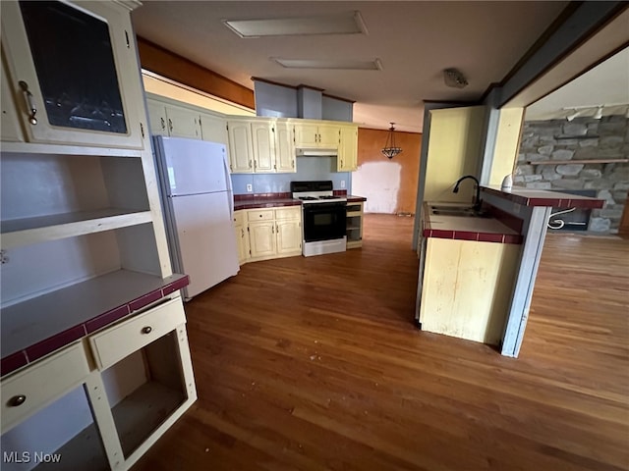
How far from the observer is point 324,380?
169 centimetres

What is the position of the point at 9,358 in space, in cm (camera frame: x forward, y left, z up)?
(77, 94, -38)

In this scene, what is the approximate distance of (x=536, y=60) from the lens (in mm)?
2072

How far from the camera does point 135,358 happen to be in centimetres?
163

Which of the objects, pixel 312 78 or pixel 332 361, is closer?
pixel 332 361

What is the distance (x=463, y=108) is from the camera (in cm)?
339

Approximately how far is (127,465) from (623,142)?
332 inches

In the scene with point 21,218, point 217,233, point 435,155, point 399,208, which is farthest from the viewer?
point 399,208

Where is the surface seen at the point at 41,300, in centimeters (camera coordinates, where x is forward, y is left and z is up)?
(111, 121, -29)

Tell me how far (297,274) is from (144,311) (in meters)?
2.30

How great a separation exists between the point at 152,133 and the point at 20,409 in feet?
7.44

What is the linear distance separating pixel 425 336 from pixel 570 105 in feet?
17.6

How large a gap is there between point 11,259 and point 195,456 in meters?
1.23

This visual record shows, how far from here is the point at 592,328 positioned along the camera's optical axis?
222 centimetres

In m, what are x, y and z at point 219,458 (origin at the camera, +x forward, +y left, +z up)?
(1.24, 0.47, -1.10)

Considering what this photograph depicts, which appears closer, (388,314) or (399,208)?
(388,314)

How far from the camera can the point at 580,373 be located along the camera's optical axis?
68.2 inches

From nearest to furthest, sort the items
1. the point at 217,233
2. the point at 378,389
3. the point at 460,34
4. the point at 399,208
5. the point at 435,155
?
the point at 378,389 < the point at 460,34 < the point at 217,233 < the point at 435,155 < the point at 399,208

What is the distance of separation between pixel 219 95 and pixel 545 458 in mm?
4323

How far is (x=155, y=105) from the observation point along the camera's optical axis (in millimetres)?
2438

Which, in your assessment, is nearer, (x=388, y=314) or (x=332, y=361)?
(x=332, y=361)

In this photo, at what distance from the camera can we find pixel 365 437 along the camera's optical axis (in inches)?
52.3

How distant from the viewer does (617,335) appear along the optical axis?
213cm
